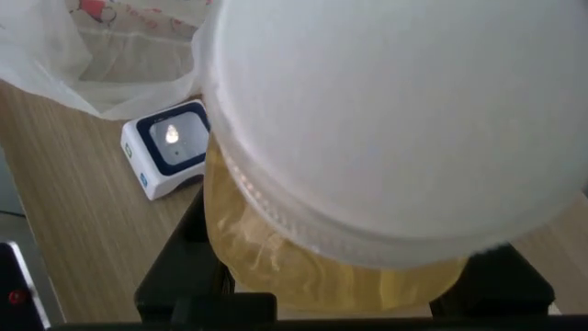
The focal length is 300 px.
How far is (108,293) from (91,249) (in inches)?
2.14

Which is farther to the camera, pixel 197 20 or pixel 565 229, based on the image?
pixel 197 20

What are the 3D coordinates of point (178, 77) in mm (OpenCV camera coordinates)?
(-185, -142, 492)

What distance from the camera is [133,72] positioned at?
0.462 metres

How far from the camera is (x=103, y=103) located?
1.216 ft

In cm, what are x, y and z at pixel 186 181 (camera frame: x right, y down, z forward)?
(-13.8, 2.2, 39.2)

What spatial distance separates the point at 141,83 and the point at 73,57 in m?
0.090

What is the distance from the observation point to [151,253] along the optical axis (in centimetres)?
36.8

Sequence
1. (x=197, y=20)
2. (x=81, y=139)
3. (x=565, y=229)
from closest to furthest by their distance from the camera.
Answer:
(x=565, y=229) < (x=81, y=139) < (x=197, y=20)

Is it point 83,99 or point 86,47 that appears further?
point 86,47

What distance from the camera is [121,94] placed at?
1.405 feet

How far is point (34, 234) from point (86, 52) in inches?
10.49

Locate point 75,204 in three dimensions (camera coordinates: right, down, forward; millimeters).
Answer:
(-257, 48, 356)

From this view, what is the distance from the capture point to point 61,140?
0.381 m

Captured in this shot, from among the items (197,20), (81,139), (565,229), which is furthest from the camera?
(197,20)

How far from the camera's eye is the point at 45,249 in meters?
0.324

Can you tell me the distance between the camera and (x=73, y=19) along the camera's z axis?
428 millimetres

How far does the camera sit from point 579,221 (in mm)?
322

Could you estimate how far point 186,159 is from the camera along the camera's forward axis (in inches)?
14.95

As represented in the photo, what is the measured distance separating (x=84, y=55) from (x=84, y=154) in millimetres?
157

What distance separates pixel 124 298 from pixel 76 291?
0.048 meters

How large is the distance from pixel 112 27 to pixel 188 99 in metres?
0.174
